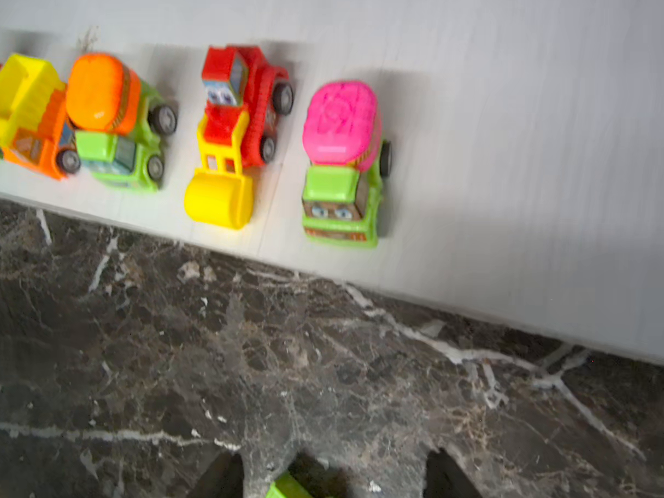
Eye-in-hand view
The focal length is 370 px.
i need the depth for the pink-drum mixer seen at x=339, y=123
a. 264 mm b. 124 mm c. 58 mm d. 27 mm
b.

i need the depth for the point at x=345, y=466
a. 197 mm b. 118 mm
a.

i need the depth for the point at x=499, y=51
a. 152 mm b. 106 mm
a.

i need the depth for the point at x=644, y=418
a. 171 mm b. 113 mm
a.

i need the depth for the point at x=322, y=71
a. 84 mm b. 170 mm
b.

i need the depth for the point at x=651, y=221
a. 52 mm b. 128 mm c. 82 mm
b.

